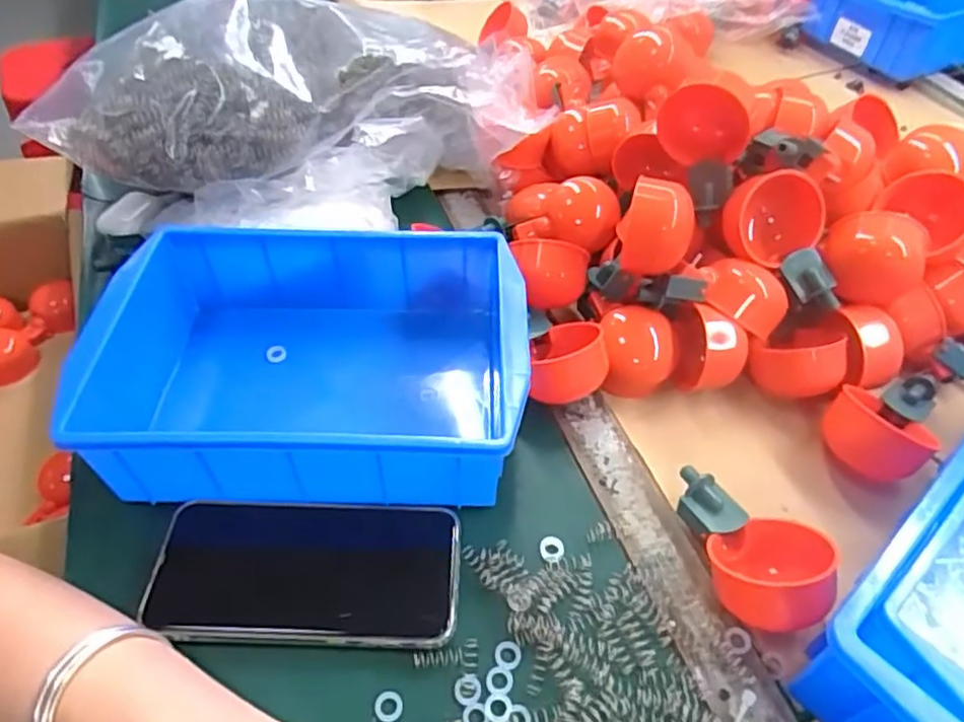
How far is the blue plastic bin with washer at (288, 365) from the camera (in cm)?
41.6
